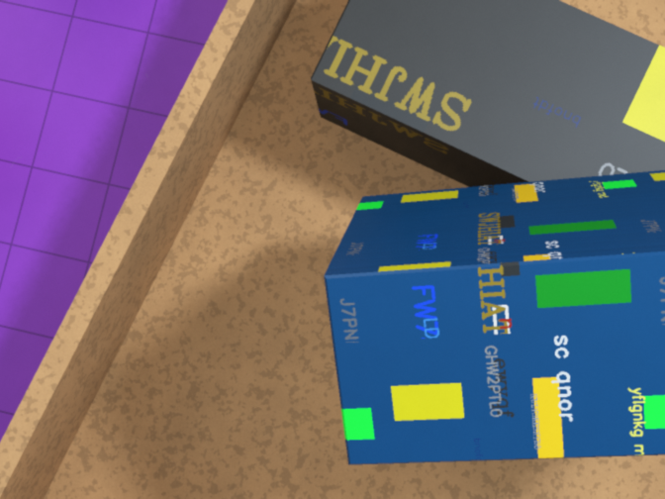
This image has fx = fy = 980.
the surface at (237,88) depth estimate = 436 mm
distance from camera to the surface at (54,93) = 469 mm
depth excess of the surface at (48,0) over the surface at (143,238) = 74 mm
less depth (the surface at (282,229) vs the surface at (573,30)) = the surface at (573,30)
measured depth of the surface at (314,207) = 458 mm
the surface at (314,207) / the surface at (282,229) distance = 18 mm
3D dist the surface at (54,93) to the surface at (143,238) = 113 mm
